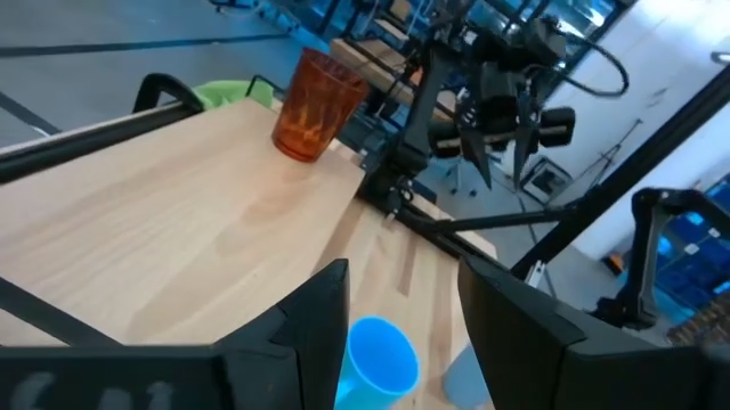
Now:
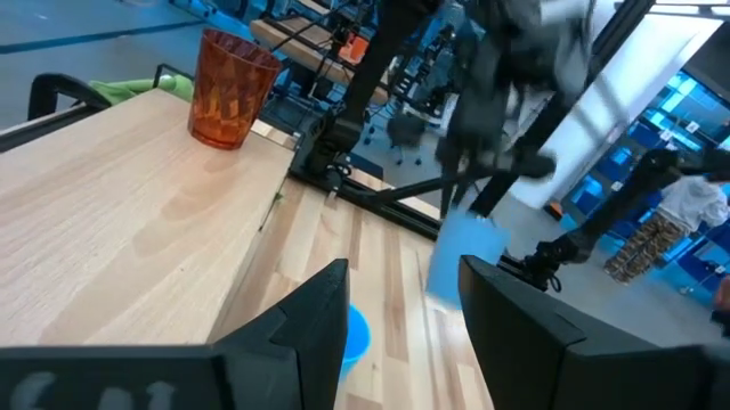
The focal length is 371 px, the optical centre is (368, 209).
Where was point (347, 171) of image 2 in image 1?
[409, 195]
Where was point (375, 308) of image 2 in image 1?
[423, 341]
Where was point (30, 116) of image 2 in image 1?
[135, 109]
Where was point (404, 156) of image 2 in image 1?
[459, 186]
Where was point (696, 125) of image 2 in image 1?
out of view
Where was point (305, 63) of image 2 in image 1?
[377, 84]
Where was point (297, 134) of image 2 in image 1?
[363, 153]
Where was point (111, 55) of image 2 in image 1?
[202, 58]
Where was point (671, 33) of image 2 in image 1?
out of view
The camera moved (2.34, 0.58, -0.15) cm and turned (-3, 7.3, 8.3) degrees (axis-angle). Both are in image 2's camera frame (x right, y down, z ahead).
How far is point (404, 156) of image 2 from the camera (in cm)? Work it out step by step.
Match in image 1: (459, 186)
Lens distortion: small
Without the rotation = (459, 186) rotated by (3, -7.3, -8.3) degrees = (405, 158)
Parallax in y = 158 - 156 = 2 px, too small to triangulate
Depth by eye ~ 443.4 cm
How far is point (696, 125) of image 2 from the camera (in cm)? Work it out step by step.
Match in image 1: out of view, so can't triangulate
Depth by eye ~ 488.7 cm
